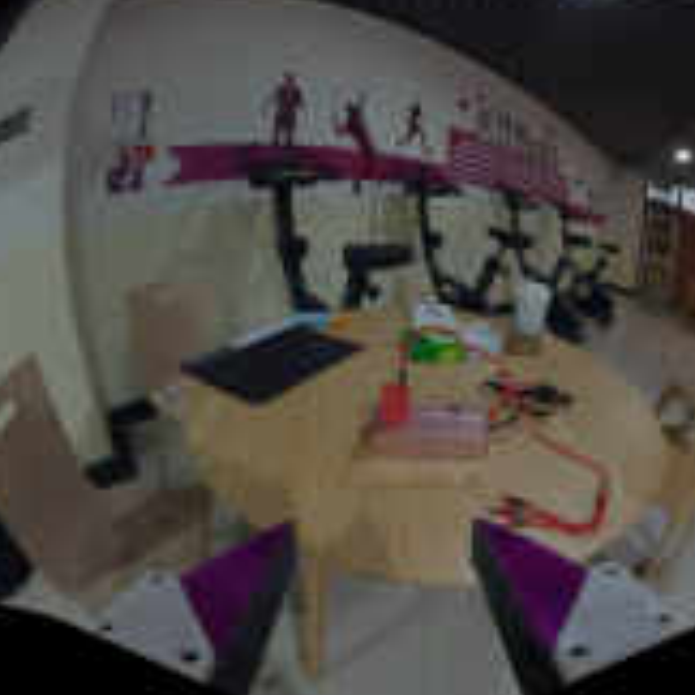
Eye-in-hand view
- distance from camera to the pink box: 19.1 inches
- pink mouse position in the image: not in this picture
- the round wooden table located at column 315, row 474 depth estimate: 17.0 inches
